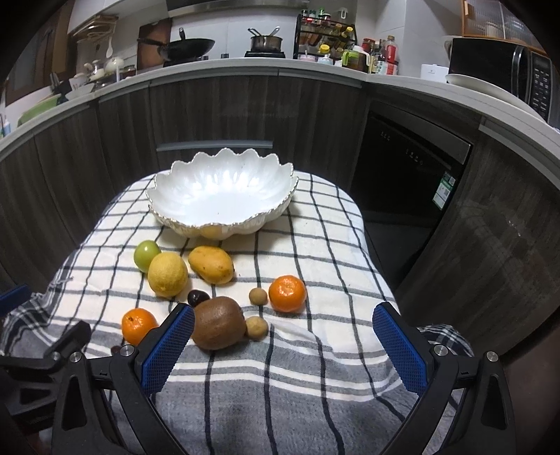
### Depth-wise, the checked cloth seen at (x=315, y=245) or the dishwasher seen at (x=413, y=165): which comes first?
the checked cloth

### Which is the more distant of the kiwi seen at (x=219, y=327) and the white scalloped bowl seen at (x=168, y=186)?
the white scalloped bowl

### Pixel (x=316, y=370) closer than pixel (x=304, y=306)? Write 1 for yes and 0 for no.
1

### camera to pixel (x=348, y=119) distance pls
~81.8 cm

